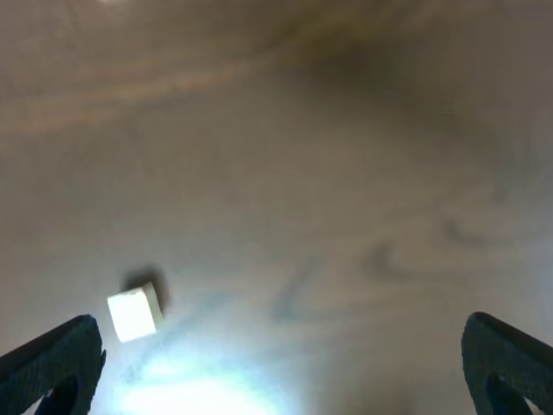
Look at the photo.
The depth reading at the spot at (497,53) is 35.3 centimeters.
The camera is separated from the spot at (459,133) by 34.8 centimeters.
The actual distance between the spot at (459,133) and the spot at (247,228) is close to 21.6 centimeters.
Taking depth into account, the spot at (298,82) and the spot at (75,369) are 30.3 centimeters apart.
